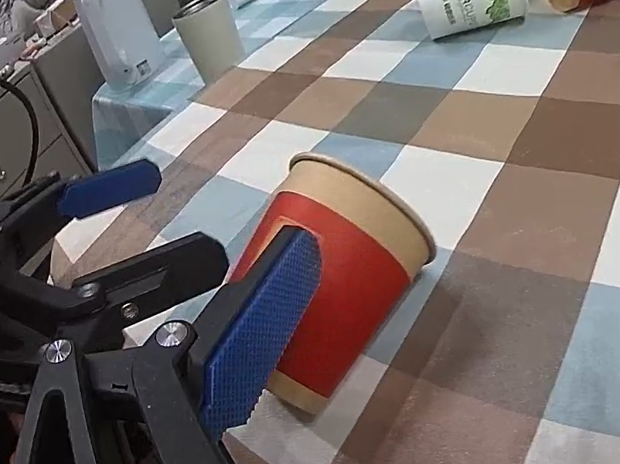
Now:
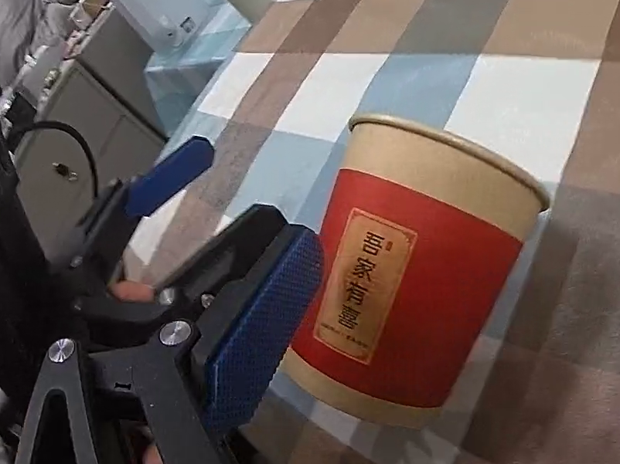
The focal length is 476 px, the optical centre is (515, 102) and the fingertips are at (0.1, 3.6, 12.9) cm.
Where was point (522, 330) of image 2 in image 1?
[405, 359]
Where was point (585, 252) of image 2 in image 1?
[466, 304]
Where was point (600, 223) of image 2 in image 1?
[482, 283]
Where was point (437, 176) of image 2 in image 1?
[358, 207]
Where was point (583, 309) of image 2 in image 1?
[459, 347]
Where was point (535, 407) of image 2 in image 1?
[410, 423]
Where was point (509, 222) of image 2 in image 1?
[404, 257]
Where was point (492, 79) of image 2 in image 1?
[412, 166]
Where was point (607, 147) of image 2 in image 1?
[497, 228]
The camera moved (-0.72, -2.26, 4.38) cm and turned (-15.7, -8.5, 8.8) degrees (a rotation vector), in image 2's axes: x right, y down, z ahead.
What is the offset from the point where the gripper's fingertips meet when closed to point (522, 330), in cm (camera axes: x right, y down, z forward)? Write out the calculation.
Match in image 1: (405, 359)
Lens distortion: too large to triangulate
Depth by eye ≈ 15.7 cm
Right of the camera ≈ 0.3 cm
Down from the camera ≈ 8.2 cm
From the fingertips = (right, down, depth) - fingertips = (0.3, 8.2, 15.7) - (0.1, 3.6, 12.9) = (0.2, 4.6, 2.8) cm
If I closed now, would that point be between the fingertips? no
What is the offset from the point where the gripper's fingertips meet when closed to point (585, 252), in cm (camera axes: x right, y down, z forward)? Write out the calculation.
Match in image 1: (466, 304)
Lens distortion: too large to triangulate
Depth by eye ≈ 16.8 cm
Right of the camera ≈ 2.6 cm
Down from the camera ≈ 5.6 cm
From the fingertips = (right, down, depth) - fingertips = (2.6, 5.6, 16.8) - (0.1, 3.6, 12.9) = (2.5, 2.0, 3.9) cm
If I closed now, would that point be between the fingertips? no
